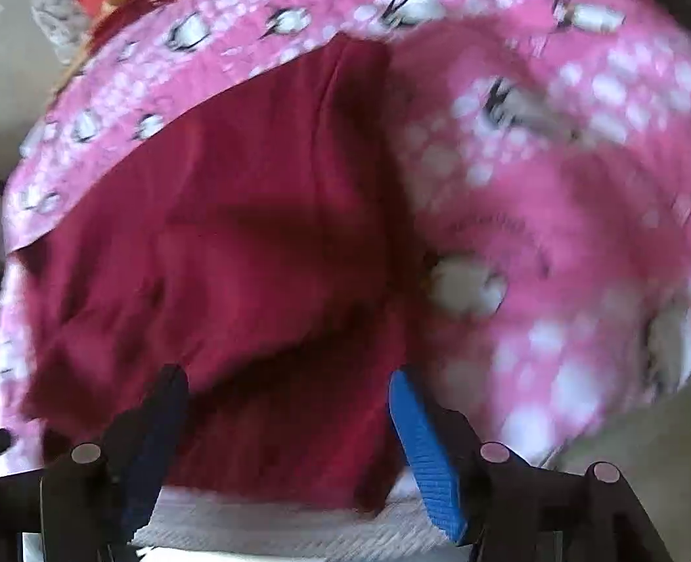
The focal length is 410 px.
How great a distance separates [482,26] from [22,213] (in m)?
0.673

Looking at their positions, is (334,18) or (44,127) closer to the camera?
(334,18)

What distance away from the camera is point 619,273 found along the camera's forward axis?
143 millimetres

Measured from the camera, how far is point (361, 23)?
0.891 ft

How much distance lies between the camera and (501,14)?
9.11 inches

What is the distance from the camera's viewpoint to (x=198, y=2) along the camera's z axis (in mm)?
343

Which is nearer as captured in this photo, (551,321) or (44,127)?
(551,321)

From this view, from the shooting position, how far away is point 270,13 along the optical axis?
12.28 inches

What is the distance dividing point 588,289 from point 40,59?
171.6cm

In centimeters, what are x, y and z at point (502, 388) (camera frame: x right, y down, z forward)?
(6.2, 4.1, 14.6)

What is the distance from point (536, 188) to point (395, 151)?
8.8 cm

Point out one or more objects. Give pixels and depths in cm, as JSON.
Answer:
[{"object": "blanket", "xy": [577, 131], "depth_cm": 18.4}]

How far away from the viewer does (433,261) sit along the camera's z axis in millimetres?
192

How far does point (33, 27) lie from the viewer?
0.898 m

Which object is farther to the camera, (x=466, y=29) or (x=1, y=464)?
(x=1, y=464)

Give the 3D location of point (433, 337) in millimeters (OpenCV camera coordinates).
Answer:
(39, 25, 174)

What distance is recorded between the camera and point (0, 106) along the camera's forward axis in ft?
3.551
